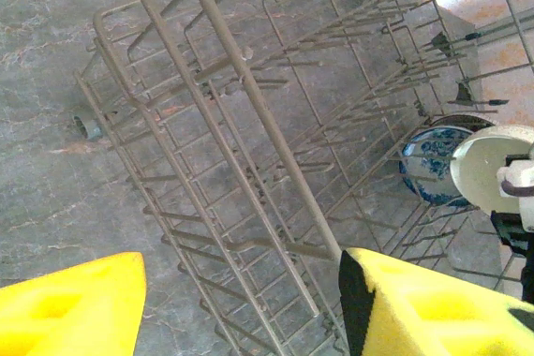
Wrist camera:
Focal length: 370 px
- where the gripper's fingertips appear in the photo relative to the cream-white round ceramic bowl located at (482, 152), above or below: Below
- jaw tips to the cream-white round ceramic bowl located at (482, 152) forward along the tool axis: 293mm
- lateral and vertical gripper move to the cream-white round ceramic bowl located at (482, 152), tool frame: Right 269mm; down 127mm
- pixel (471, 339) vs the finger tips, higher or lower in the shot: Lower
